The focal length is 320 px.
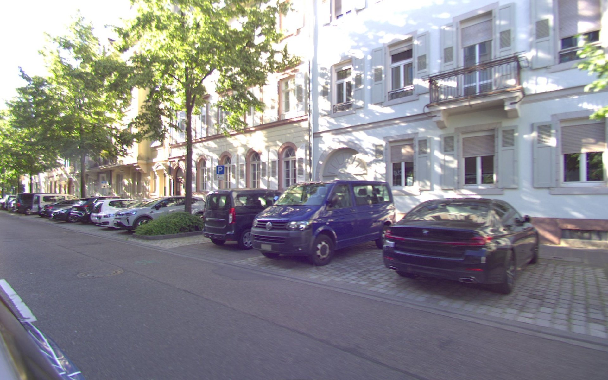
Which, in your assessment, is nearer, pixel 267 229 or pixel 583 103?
pixel 267 229

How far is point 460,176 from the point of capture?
35.5 ft

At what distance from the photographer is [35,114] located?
22328 mm

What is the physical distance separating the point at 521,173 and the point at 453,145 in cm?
218

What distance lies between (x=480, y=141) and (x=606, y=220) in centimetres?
384

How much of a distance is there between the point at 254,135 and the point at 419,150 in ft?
31.1

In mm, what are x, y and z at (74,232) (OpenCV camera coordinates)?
(-11170, 2090, 15719)

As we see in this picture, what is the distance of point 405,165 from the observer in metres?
13.9

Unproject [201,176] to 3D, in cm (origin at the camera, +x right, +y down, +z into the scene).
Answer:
(-677, -81, 2195)

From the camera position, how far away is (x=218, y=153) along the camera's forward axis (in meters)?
20.1

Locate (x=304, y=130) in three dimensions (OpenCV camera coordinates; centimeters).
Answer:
(26, -275, 1542)

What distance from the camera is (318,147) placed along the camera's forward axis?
14801 mm

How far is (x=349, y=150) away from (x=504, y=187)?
610 cm

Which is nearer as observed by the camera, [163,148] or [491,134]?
[491,134]

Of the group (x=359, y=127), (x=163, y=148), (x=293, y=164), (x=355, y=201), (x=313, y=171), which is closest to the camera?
(x=355, y=201)

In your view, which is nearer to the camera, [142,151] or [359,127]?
[359,127]

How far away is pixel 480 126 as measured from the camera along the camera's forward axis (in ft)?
34.2

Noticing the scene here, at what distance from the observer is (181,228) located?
41.8 ft

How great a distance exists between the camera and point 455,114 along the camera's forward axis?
10.9 metres

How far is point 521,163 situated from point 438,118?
278 centimetres

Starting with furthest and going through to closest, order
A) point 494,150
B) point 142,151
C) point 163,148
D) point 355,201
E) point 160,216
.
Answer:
point 142,151 → point 163,148 → point 160,216 → point 494,150 → point 355,201

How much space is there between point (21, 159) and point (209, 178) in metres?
24.3

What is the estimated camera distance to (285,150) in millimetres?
16470
